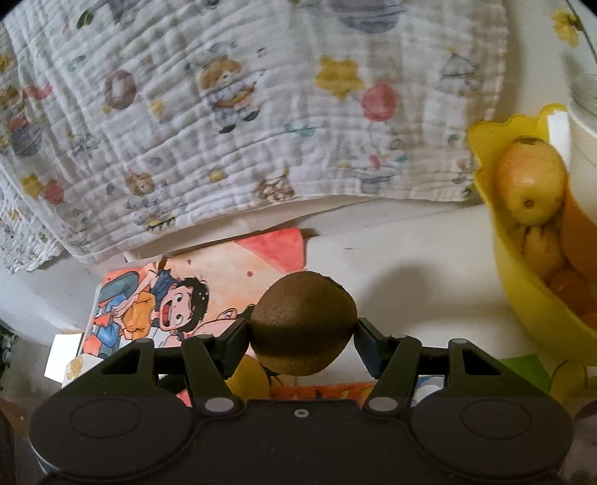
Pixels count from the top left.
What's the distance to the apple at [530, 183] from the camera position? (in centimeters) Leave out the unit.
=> 11.8
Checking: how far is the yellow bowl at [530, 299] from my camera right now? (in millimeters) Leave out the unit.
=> 115
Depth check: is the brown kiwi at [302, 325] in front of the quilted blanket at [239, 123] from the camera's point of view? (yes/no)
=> yes
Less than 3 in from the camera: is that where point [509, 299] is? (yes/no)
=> no
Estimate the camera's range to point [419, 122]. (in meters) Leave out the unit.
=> 0.157
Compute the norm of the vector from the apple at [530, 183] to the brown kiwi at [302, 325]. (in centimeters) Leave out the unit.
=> 15.4
